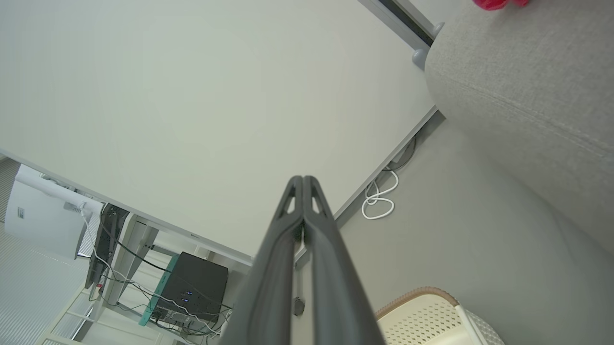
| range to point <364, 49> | 63.0 cm |
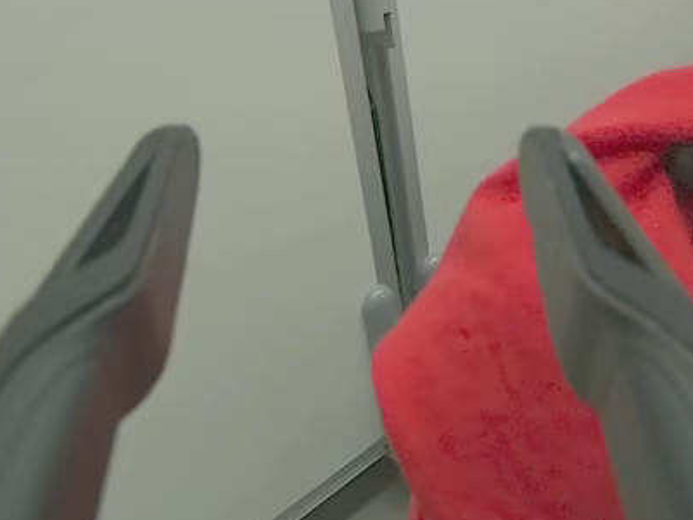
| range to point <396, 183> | 83.8 cm |
